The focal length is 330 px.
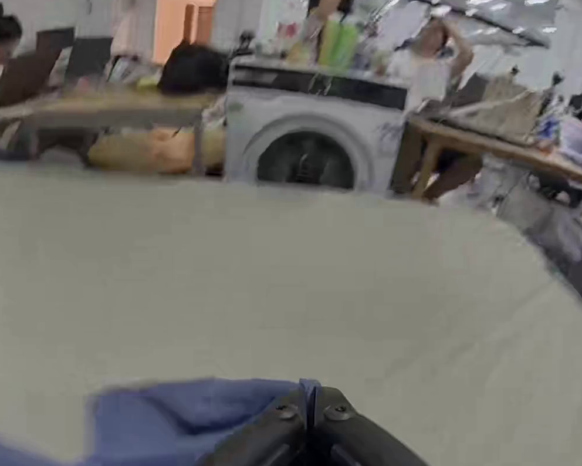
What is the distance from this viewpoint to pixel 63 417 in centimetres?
25.9

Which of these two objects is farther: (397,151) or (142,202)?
(397,151)

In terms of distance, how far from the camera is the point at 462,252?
64.2 centimetres

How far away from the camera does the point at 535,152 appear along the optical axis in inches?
39.36

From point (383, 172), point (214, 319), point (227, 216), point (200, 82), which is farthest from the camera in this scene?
point (383, 172)

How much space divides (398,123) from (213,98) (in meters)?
0.586

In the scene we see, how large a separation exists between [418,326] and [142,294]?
1.291 ft

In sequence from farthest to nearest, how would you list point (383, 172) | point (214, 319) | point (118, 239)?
point (383, 172) > point (118, 239) > point (214, 319)

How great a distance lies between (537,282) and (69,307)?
2.760 ft

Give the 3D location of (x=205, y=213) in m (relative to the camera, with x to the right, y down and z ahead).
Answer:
(-0.176, -0.040, 0.669)

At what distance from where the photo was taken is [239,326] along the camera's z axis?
411mm

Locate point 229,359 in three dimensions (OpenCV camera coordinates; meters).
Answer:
(-0.073, 0.145, 0.363)

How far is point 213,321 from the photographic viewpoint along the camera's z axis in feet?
1.361

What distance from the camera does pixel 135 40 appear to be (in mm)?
4980

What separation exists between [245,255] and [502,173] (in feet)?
13.448

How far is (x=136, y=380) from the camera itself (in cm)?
31.8

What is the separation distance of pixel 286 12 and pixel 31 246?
756.3 centimetres

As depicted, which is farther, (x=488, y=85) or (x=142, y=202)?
(x=488, y=85)

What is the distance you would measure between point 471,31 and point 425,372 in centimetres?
871.6

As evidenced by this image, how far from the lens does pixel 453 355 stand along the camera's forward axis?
0.391 meters

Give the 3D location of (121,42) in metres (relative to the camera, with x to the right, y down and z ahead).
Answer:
(-2.950, -3.289, 4.712)

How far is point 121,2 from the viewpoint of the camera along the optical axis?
14.139ft

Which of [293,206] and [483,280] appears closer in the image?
[483,280]
